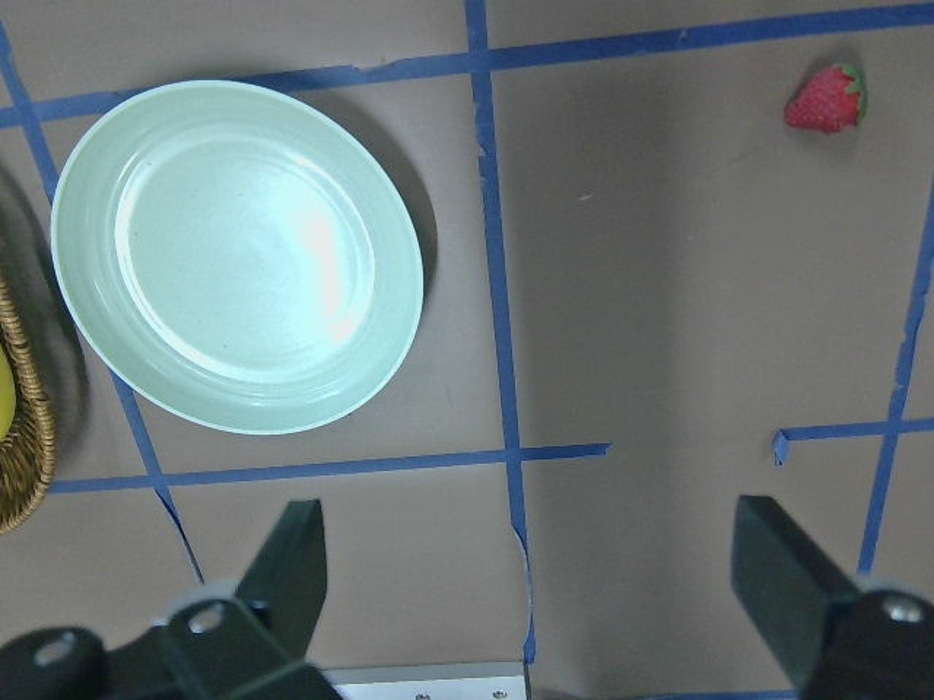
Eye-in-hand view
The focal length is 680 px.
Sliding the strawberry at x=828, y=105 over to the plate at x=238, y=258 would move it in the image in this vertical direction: down.
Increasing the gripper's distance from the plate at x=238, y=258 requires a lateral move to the right.
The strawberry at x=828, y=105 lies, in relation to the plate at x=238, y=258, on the right side of it in the image.
